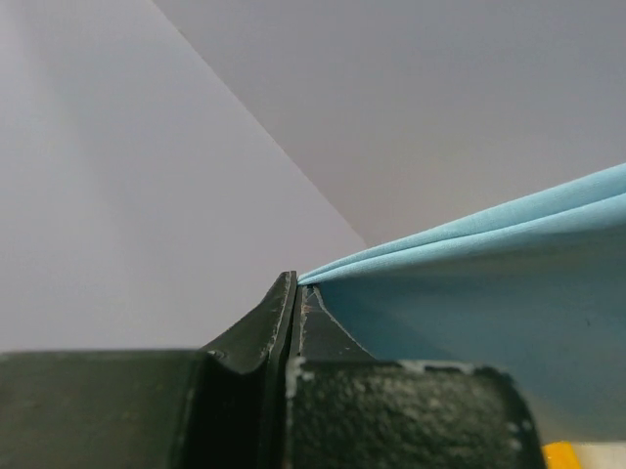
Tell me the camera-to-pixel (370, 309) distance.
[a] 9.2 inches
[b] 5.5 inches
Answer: b
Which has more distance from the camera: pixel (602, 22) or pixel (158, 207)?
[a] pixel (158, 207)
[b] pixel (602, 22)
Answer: b
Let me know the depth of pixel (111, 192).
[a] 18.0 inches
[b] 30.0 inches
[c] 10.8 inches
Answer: a
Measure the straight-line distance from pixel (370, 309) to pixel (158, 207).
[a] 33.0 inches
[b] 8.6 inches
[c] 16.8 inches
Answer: c
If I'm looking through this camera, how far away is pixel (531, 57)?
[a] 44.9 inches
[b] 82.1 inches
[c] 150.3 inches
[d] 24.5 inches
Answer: d
